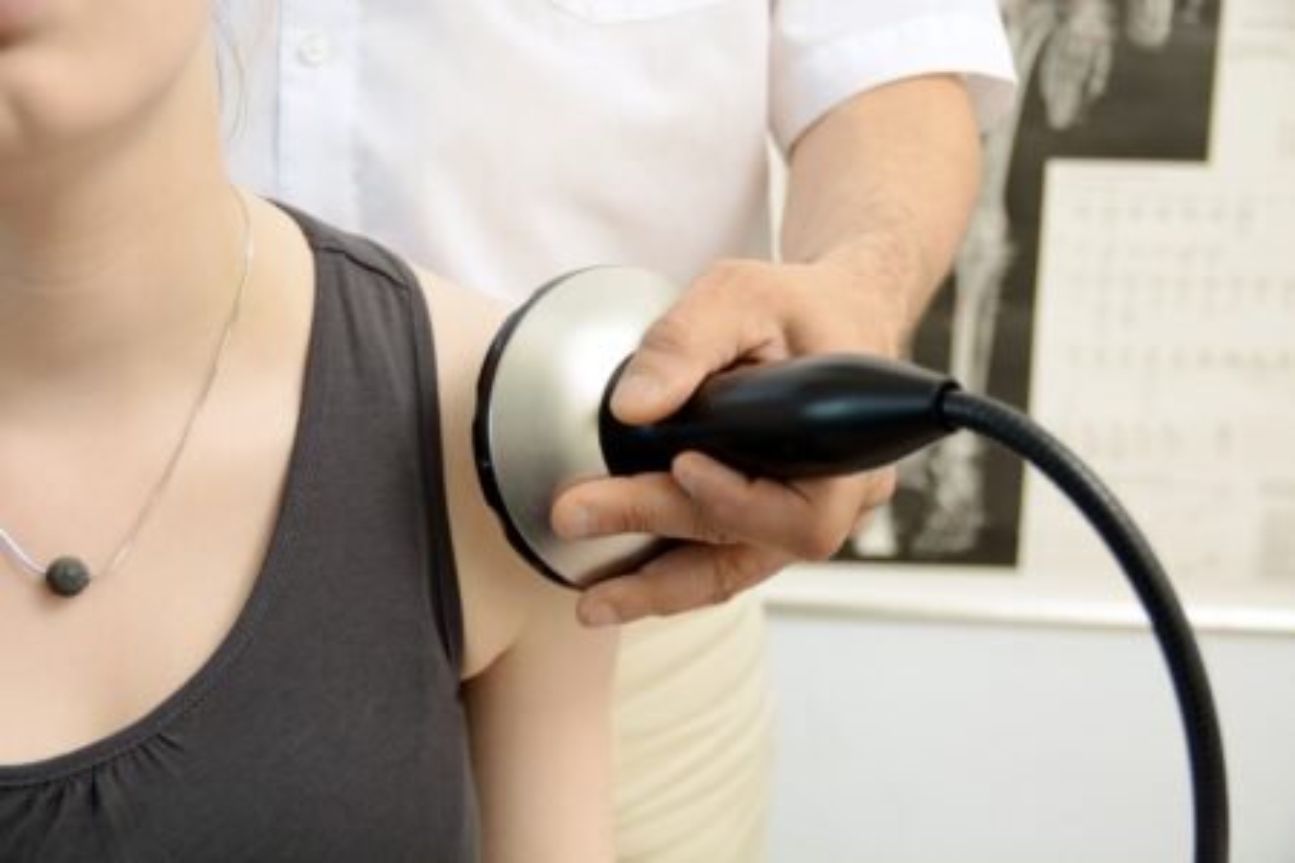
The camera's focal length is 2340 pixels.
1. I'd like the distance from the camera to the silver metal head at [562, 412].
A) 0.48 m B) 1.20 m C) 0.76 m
B)
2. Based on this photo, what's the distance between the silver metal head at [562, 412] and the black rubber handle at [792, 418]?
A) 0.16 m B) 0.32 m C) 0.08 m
A)
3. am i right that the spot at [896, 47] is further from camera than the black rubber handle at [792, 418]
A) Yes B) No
A)
